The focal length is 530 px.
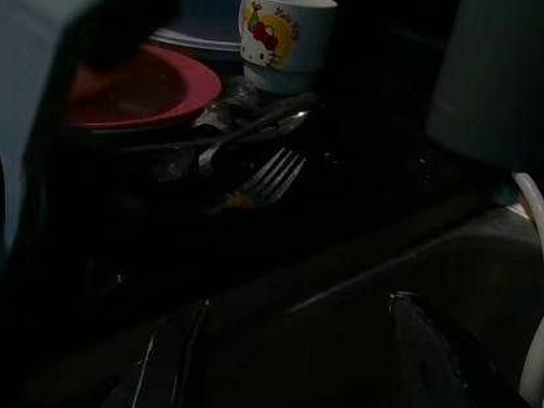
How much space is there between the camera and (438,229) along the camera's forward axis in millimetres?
365

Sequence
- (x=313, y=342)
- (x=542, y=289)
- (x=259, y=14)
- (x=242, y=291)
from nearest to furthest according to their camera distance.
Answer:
(x=242, y=291) → (x=313, y=342) → (x=542, y=289) → (x=259, y=14)

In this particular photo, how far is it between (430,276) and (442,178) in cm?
7.5

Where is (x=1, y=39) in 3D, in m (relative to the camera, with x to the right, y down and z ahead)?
(-0.082, -0.050, 0.160)

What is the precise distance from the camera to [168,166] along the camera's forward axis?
30.9 cm

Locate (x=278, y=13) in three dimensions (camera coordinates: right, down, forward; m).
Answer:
(0.005, -0.156, 0.439)

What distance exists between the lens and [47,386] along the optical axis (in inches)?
7.34

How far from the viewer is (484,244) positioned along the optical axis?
377 millimetres

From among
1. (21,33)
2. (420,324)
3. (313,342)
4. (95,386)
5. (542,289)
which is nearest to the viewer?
(420,324)

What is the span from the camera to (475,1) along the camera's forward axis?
0.380 metres

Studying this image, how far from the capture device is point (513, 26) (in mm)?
363

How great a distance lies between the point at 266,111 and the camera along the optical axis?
0.386 meters

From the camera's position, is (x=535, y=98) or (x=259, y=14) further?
(x=259, y=14)

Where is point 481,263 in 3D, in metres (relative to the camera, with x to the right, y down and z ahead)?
(0.152, 0.043, 0.379)

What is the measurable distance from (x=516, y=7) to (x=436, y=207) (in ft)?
0.466

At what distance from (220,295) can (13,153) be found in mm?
118

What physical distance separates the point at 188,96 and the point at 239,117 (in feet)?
0.171

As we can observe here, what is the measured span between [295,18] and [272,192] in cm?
19.6

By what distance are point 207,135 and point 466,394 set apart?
29.6 centimetres

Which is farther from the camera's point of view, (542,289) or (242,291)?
(542,289)

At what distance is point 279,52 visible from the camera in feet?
1.480

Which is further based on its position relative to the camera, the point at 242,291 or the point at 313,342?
the point at 313,342

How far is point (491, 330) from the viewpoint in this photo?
0.390 metres
